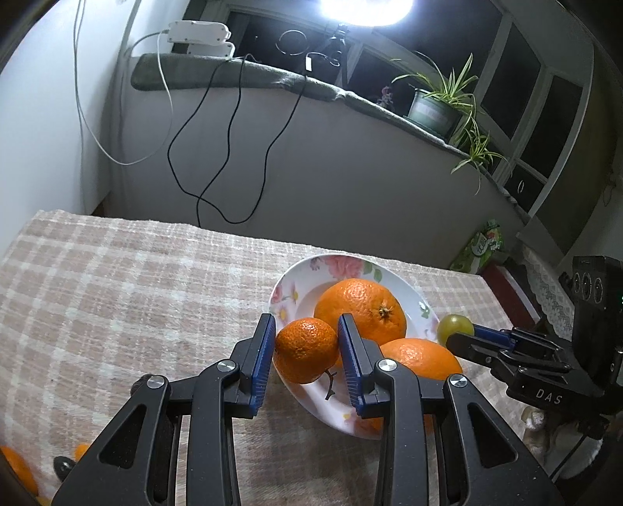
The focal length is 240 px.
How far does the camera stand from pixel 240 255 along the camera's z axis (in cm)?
24.4

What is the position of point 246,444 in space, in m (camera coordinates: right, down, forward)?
(-0.040, 0.121, 0.117)

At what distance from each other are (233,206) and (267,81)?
0.945 feet

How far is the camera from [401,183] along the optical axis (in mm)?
571

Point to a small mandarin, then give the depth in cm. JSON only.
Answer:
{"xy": [306, 350], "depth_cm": 10.8}

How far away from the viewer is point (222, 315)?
18.6 cm

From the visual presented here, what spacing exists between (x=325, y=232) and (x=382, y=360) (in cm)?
57.0

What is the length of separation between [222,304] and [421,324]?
7.66 inches

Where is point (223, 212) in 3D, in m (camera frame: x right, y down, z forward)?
(-0.194, -0.108, 0.524)

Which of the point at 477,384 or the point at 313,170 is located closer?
the point at 477,384

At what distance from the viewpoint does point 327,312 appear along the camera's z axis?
0.166 metres

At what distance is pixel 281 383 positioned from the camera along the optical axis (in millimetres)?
160

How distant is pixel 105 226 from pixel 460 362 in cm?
44.2

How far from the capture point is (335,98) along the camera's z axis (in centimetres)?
39.4

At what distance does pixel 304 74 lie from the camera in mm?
367

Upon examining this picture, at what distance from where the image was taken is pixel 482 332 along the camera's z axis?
157 mm

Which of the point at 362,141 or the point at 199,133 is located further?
the point at 362,141

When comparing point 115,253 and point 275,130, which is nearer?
point 115,253
